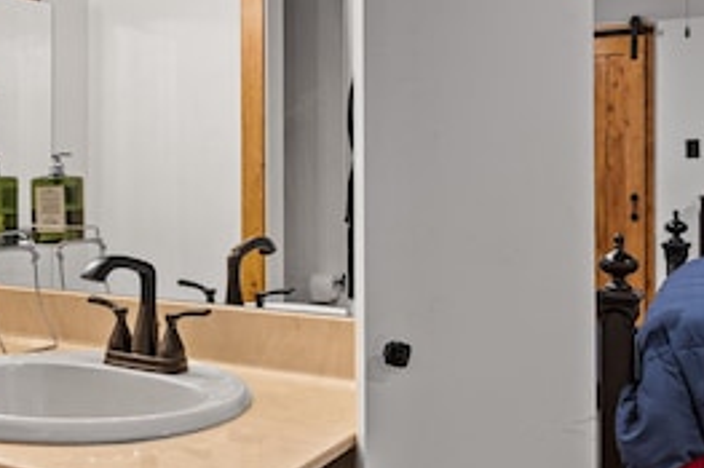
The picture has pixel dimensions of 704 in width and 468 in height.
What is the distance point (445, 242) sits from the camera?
46.9 inches

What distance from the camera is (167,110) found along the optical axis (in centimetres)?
180

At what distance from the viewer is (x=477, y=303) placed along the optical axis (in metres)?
1.20

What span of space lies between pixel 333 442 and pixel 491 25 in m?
0.61

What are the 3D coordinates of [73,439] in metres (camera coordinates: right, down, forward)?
(-0.37, 0.27, 1.13)

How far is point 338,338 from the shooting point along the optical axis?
1551mm

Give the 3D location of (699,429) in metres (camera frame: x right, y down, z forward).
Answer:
(0.91, 0.52, 2.44)

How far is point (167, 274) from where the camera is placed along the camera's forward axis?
1749 mm

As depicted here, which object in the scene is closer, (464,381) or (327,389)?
(464,381)

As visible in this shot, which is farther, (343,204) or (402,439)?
(343,204)

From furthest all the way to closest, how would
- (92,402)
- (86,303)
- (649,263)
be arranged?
(649,263) > (86,303) > (92,402)

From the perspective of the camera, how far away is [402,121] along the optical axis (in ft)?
3.89

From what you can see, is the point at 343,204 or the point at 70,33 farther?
the point at 70,33

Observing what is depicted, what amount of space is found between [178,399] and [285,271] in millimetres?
361

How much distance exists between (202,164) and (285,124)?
21cm

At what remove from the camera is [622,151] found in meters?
6.06

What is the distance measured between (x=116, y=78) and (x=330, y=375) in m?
0.81

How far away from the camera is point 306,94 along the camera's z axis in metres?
1.62

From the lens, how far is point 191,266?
173cm

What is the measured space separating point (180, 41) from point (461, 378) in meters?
0.98

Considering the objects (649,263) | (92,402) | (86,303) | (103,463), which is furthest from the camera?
(649,263)

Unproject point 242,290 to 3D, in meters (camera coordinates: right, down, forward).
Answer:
(-0.22, 0.11, 1.68)

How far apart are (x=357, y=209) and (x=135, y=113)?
2.58ft
